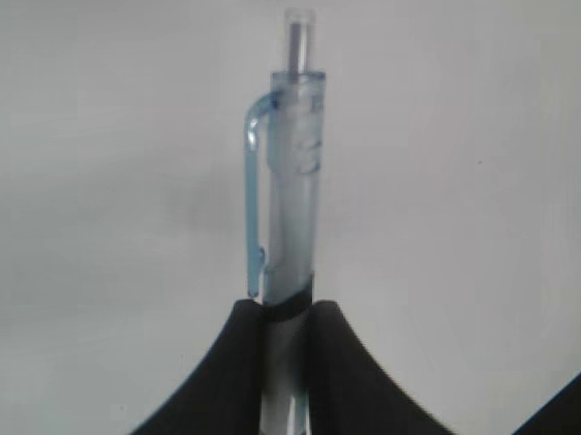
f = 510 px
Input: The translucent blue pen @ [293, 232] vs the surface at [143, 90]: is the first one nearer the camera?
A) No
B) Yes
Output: B) Yes
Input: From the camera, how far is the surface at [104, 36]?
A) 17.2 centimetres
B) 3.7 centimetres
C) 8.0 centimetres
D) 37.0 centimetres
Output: A) 17.2 centimetres
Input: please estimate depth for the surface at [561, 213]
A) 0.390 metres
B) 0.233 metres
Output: B) 0.233 metres
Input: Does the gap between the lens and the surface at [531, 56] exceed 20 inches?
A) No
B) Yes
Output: A) No
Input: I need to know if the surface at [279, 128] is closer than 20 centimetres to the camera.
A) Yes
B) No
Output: A) Yes
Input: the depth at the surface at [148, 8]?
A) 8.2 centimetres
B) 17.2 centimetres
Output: B) 17.2 centimetres
